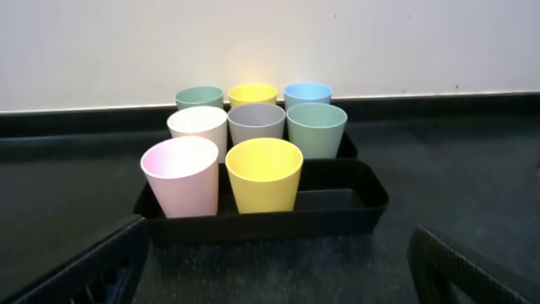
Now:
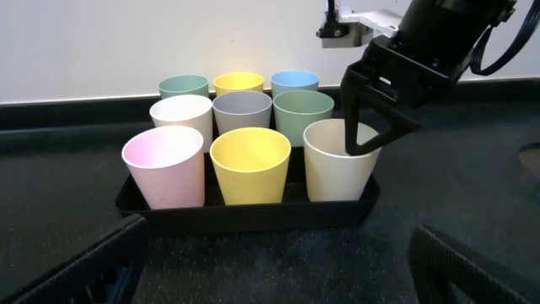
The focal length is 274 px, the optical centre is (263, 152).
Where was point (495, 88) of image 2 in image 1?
[512, 101]
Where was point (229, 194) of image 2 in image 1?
[242, 203]
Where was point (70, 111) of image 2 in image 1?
[90, 119]
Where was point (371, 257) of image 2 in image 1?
[383, 271]
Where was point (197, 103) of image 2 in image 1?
[212, 115]
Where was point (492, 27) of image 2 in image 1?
moved
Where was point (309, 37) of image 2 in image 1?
[322, 50]
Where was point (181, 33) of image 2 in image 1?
[198, 46]
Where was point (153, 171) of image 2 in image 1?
[170, 181]
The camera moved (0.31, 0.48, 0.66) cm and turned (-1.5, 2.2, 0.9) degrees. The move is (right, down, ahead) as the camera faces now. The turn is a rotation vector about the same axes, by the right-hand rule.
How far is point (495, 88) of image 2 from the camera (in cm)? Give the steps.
In image 1: (512, 101)
Lens distortion: small
Without the rotation = (512, 101) rotated by (1.5, -2.2, -0.9) degrees = (494, 92)
Disparity in y = 92 - 88 = 4 px, too small to triangulate
Depth ≈ 51.8 cm
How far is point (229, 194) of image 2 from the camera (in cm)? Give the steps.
In image 1: (242, 203)
Lens distortion: small
Without the rotation = (242, 203) rotated by (1.5, -2.2, -0.9) degrees = (232, 196)
Disparity in x = 232 - 229 = 3 px, too small to triangulate
Depth ≈ 26.6 cm
